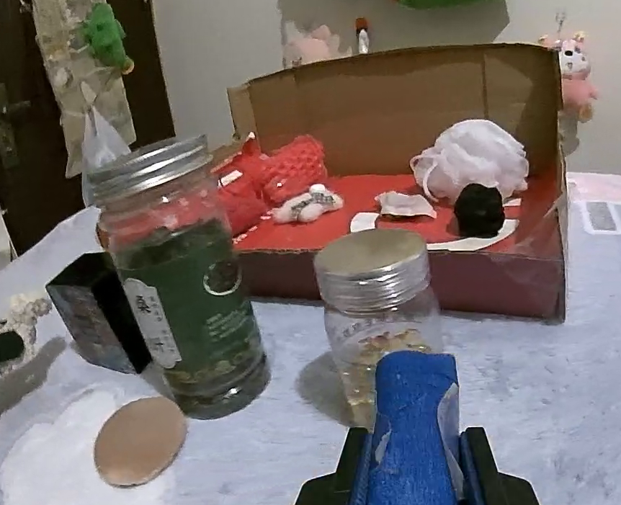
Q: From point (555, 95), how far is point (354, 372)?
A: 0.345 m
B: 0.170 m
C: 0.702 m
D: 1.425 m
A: A: 0.345 m
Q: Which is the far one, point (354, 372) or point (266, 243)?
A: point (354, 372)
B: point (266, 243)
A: B: point (266, 243)
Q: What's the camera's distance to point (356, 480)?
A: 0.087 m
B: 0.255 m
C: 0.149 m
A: A: 0.087 m
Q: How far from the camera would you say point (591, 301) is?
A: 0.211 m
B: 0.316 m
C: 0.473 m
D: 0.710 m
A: A: 0.211 m
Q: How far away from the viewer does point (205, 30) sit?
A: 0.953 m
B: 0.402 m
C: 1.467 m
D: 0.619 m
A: C: 1.467 m
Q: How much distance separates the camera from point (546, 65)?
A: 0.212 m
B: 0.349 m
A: B: 0.349 m
